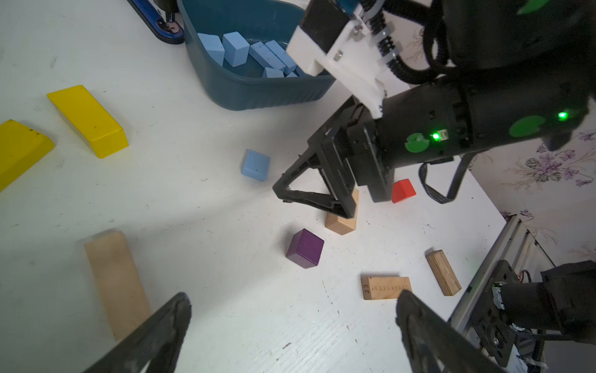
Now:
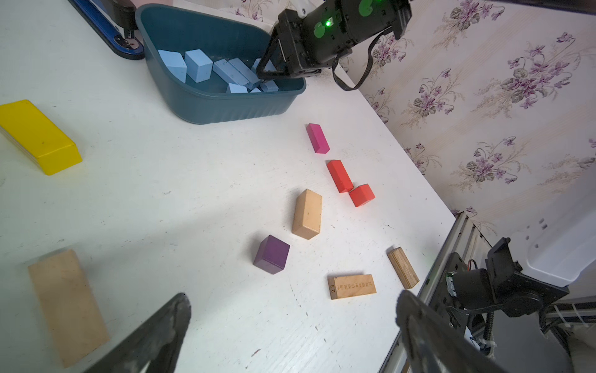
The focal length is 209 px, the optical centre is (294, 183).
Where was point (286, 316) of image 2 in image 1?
[317, 313]
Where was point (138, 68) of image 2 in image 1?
[178, 52]
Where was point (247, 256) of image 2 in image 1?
[280, 248]
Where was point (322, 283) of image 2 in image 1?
[355, 282]
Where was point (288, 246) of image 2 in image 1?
[322, 241]
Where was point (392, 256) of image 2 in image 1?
[431, 259]
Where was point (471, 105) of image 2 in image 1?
hidden
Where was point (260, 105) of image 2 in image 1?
[296, 91]
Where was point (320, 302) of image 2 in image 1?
[352, 302]
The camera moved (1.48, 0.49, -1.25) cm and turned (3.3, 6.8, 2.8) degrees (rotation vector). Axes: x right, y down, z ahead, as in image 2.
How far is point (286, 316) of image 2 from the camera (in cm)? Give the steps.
Same point in image 1: (317, 313)
Lens distortion: small, but non-square pixels can throw off triangulation
Depth: about 24.1 cm
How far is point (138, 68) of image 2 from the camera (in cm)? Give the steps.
Same point in image 1: (178, 52)
Lens distortion: small, but non-square pixels can throw off triangulation
Depth: about 30.2 cm
